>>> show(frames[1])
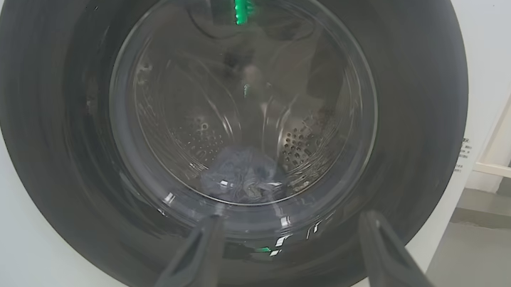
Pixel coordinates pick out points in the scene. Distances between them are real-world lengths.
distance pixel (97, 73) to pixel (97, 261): 0.215 m
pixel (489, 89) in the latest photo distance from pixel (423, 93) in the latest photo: 0.103 m
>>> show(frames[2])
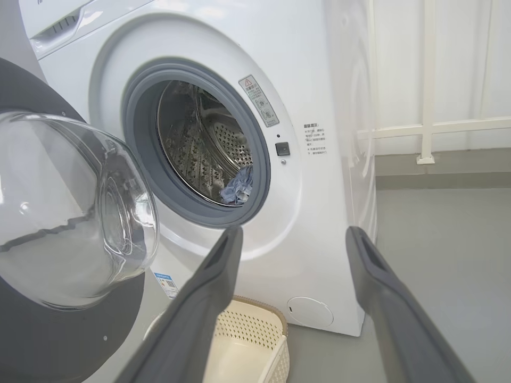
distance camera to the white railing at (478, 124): 1.004 m
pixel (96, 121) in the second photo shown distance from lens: 0.608 m
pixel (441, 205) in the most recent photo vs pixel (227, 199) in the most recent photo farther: Pixel (441, 205) in the most recent photo
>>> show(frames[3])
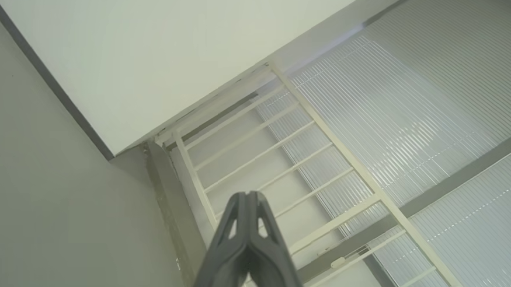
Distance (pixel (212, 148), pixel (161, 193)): 0.418 m
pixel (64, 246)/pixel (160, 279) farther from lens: Pixel (160, 279)
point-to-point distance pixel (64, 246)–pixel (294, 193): 1.055 m
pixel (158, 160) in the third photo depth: 1.804 m
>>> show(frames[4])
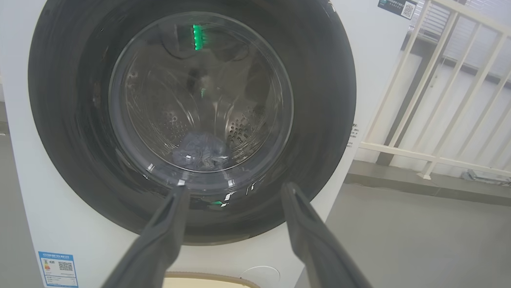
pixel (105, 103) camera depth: 0.366 m
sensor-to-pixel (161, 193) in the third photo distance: 1.641 m
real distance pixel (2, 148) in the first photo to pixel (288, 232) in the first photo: 0.341 m
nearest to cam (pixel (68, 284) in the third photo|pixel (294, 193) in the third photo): Pixel (68, 284) in the third photo
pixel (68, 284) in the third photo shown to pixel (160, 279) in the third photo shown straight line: 0.463 m
